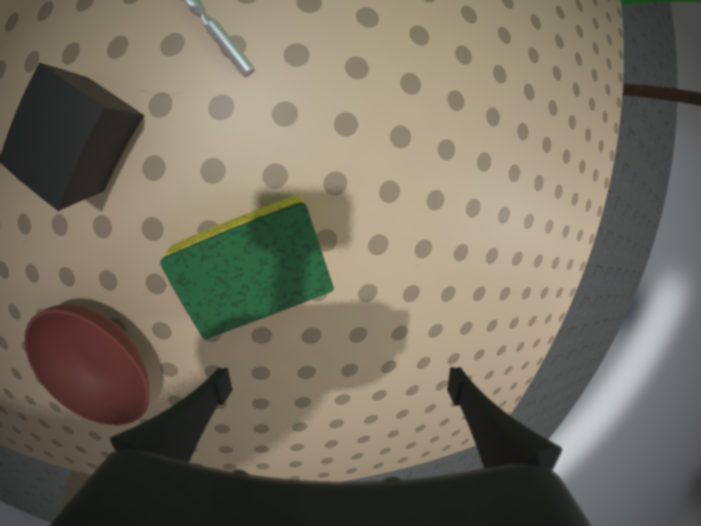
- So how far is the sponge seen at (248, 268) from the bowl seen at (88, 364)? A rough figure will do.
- 212 millimetres.
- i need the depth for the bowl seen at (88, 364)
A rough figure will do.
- 202 millimetres.
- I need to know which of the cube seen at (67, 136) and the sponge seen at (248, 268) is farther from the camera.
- The sponge.
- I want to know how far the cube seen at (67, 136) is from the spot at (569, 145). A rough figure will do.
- 459 millimetres.
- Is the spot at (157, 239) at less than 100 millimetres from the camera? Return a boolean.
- False
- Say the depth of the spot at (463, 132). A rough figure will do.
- 234 millimetres.
